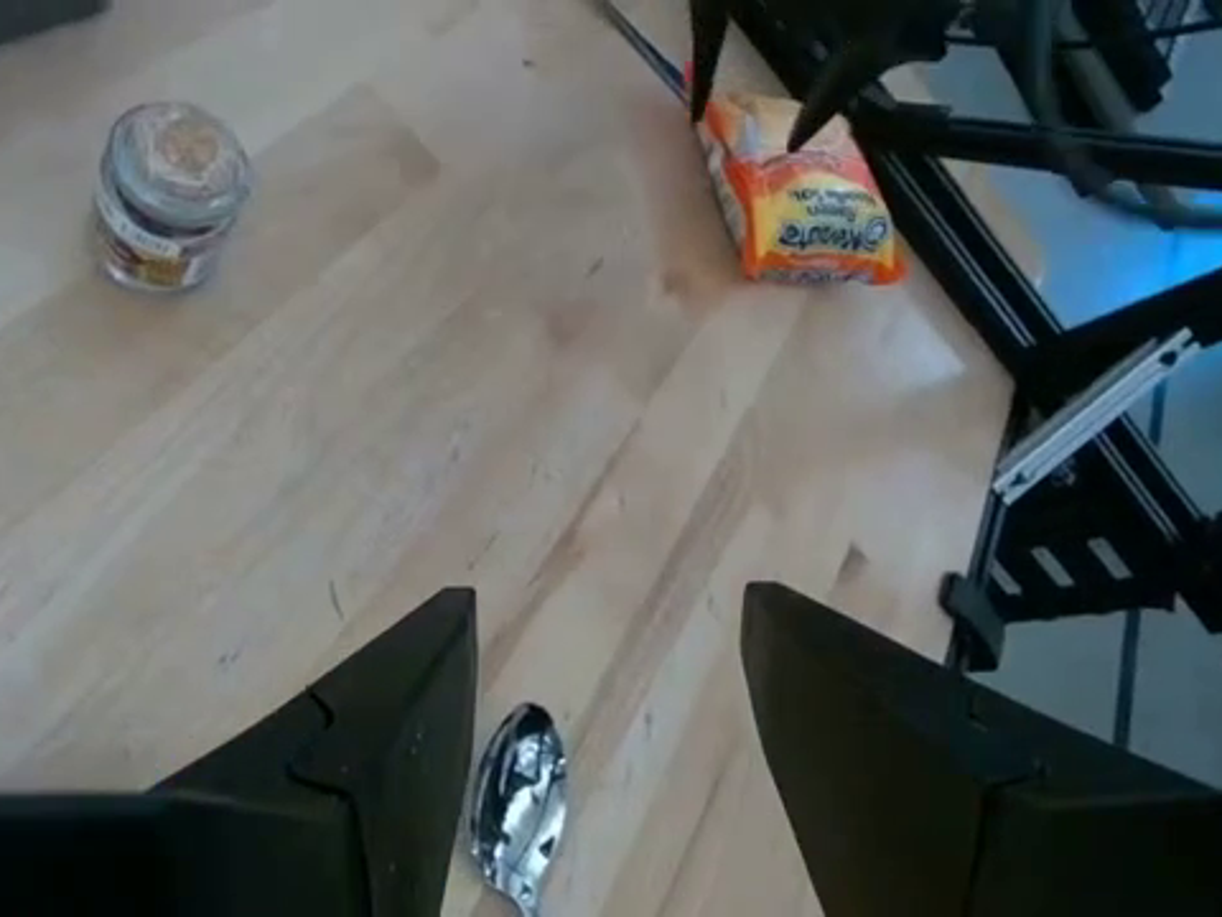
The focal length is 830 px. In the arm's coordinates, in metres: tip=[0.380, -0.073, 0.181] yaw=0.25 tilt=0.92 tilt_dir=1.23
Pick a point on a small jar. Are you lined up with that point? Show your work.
Small jar: at (174, 177)
Where the gripper would land if it went straight down: (210, 708)
Gap right in the picture ≈ -0.045 m
Gap up in the picture ≈ 0.138 m
Picture right, in the arm's axes = (cos(yaw), sin(yaw)) = (cos(0.25), sin(0.25)) = (0.969, 0.247)
Picture up, in the arm's axes = (-sin(yaw), cos(yaw)) = (-0.247, 0.969)
Move = gap right · picture right + gap up · picture up = -0.045 · (0.969, 0.247) + 0.138 · (-0.247, 0.969) = (-0.078, 0.123) m
New position = tip + move = (0.380, -0.073) + (-0.078, 0.123) = (0.302, 0.050) m
Distance to move = √((-0.078)² + 0.123²) = 0.146 m
Lined up (within 0.02 m)? 0.146 ≥ 0.02, so no
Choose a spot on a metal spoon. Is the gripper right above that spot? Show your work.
Metal spoon: at (518, 790)
Where the gripper would land if it went straight down: (210, 708)
Gap right in the picture ≈ 0.094 m
Gap up in the picture ≈ -0.023 m
Picture right, in the arm's axes = (cos(yaw), sin(yaw)) = (cos(0.25), sin(0.25)) = (0.969, 0.247)
Picture up, in the arm's axes = (-sin(yaw), cos(yaw)) = (-0.247, 0.969)
Move = gap right · picture right + gap up · picture up = 0.094 · (0.969, 0.247) + (-0.023) · (-0.247, 0.969) = (0.097, 0.001) m
New position = tip + move = (0.380, -0.073) + (0.097, 0.001) = (0.477, -0.072) m
Distance to move = √(0.097² + 0.001²) = 0.097 m
Lined up (within 0.02 m)? 0.097 ≥ 0.02, so no
